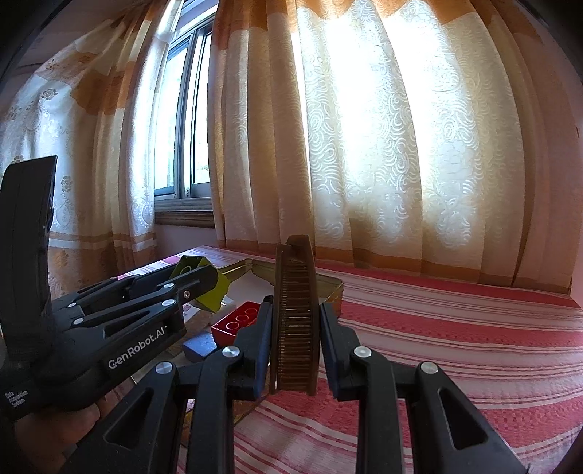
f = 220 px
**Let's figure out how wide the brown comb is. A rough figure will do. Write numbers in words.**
Twenty-three millimetres

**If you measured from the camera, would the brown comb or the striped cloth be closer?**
The brown comb

